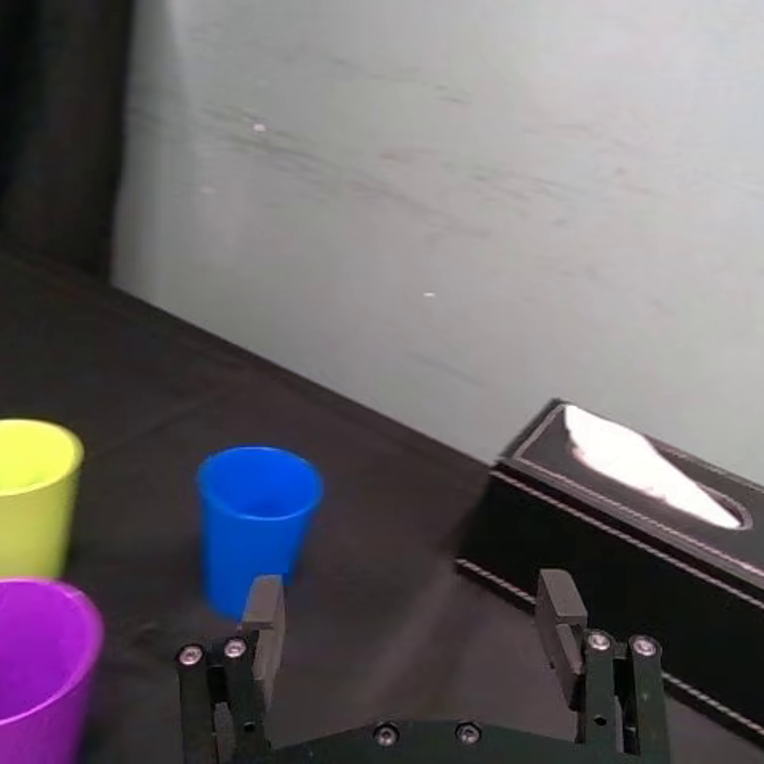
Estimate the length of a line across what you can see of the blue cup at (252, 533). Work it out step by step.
Physical size ≈ 5.2 cm
Edge pixels: (204, 533), (304, 533)
Size in the image = 304 - 204 = 100 px
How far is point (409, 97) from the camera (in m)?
0.761
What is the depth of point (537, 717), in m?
0.340
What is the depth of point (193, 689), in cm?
14.5
